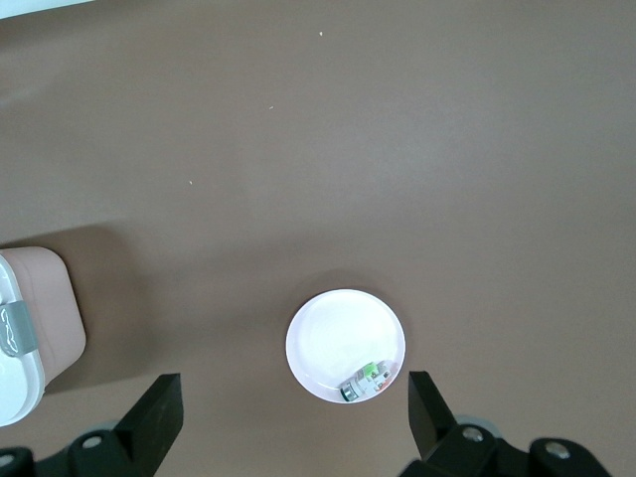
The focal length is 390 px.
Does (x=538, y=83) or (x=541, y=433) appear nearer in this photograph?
(x=538, y=83)

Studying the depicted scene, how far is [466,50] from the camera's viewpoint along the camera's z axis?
55.6cm

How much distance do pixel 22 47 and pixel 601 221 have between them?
0.915m

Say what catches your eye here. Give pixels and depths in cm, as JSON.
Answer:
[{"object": "white plate", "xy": [333, 344], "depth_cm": 60.6}]

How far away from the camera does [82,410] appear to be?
0.639 metres

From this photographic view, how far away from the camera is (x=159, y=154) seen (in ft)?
1.930

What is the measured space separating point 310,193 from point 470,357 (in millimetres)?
362

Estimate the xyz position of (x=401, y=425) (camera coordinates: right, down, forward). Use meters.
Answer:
(0.133, 0.303, 0.624)

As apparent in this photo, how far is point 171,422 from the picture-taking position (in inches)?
5.46

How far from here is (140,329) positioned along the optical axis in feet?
2.035

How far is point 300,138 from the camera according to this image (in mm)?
579

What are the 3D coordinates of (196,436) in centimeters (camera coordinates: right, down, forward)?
(-20.8, 32.9, 63.8)

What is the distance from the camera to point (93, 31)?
0.571 meters

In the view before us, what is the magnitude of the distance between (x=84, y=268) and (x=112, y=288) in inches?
2.14

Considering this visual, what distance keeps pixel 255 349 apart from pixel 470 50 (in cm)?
55.9

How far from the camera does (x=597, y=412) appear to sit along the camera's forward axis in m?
0.610
